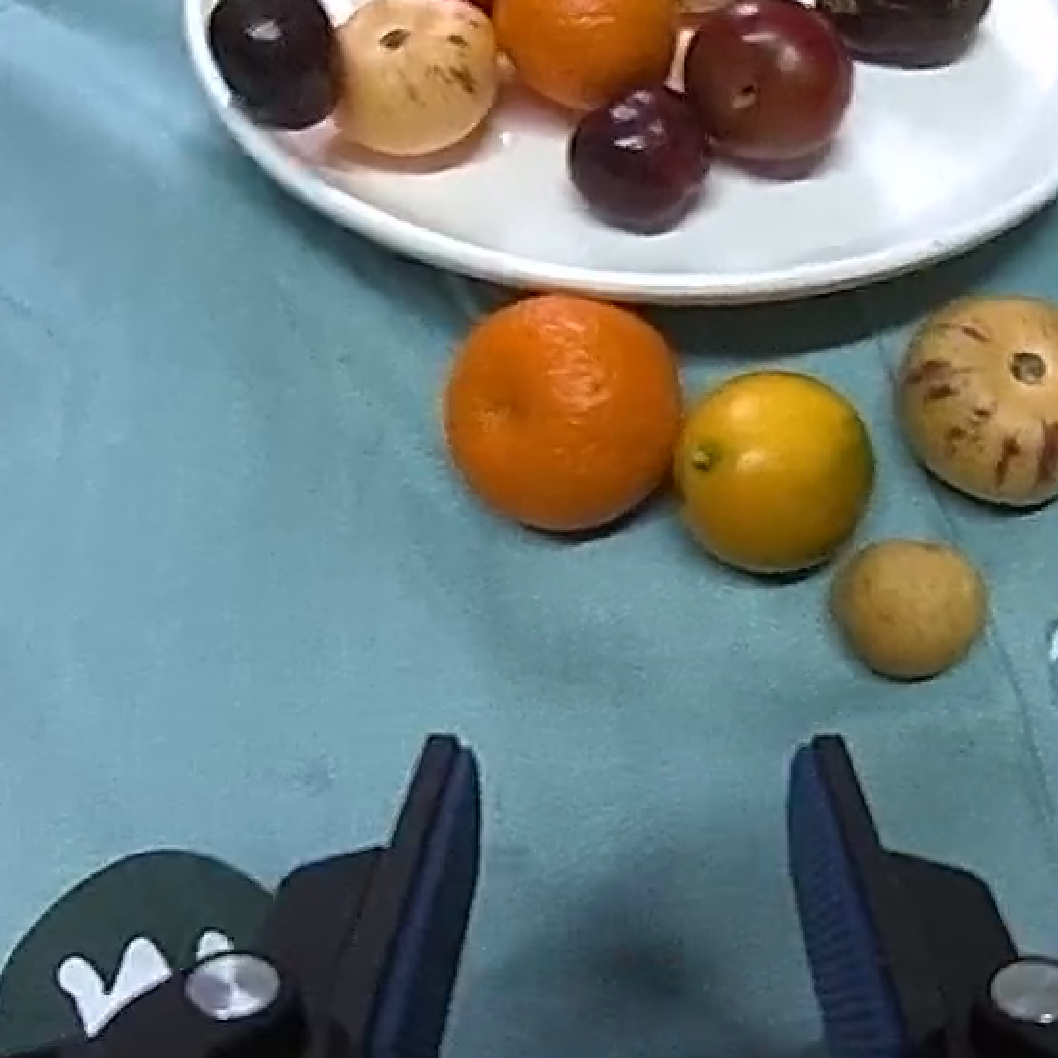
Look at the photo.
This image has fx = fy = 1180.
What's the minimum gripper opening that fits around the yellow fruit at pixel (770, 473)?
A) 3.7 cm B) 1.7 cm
A) 3.7 cm

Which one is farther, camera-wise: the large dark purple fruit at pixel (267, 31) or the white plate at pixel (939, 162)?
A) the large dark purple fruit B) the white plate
B) the white plate

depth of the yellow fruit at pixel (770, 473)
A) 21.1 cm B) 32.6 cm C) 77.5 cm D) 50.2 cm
A) 21.1 cm

